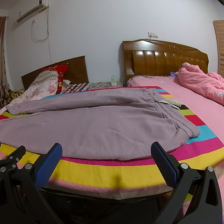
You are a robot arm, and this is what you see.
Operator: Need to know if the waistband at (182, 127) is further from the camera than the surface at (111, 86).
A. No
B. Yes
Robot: A
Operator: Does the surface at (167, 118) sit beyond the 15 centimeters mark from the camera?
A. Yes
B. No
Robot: A
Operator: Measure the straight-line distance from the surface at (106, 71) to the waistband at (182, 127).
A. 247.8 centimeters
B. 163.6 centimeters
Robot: B
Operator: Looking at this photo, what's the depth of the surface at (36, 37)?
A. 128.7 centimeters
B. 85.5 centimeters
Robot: A
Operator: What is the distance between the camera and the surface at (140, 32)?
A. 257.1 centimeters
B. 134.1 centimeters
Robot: B
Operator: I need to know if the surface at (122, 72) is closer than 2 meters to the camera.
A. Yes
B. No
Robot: A
